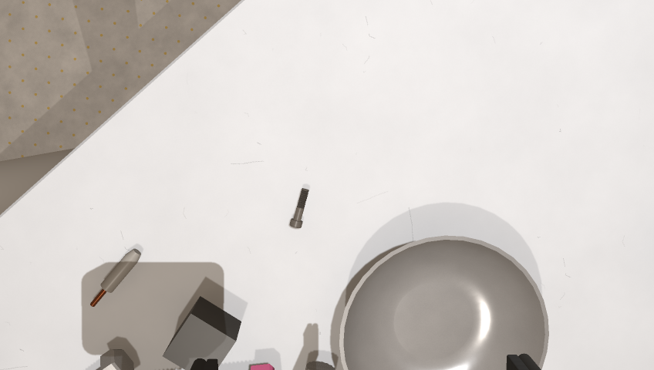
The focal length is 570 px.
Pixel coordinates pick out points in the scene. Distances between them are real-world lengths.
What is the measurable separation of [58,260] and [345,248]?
0.717 ft

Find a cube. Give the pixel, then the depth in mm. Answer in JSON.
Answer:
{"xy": [203, 335], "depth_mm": 403}

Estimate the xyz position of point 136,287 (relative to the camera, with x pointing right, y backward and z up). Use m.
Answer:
(-0.147, -0.435, -0.079)

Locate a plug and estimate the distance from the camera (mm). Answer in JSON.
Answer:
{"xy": [117, 274], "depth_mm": 422}

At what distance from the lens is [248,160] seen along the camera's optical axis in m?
0.426

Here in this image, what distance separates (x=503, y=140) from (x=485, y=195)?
0.044 meters

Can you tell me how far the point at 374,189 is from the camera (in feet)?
1.422

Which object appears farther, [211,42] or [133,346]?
[133,346]

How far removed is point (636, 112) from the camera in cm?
43.5

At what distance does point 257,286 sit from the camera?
1.440ft

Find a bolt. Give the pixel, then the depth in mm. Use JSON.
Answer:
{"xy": [299, 210], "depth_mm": 425}

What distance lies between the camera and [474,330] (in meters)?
0.448

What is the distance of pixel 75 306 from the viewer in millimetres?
434

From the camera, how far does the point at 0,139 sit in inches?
51.18

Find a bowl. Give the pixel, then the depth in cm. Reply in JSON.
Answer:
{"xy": [443, 310], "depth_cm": 44.5}

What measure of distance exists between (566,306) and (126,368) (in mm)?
347

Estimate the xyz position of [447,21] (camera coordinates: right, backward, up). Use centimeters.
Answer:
(8.9, -41.9, 12.1)

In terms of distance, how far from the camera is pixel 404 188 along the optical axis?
1.425 ft

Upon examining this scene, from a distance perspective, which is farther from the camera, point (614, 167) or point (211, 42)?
point (614, 167)

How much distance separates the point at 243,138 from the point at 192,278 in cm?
11.5

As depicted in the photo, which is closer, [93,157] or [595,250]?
[93,157]
